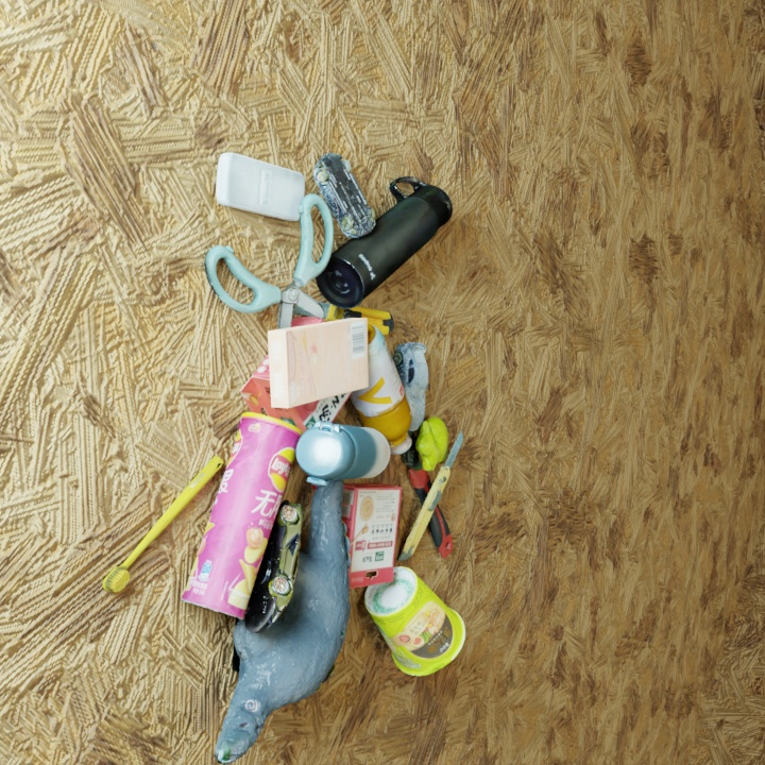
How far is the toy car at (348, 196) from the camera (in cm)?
115.3
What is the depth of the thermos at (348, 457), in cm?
111.7
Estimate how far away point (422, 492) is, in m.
1.393
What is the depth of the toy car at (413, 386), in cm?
132.3
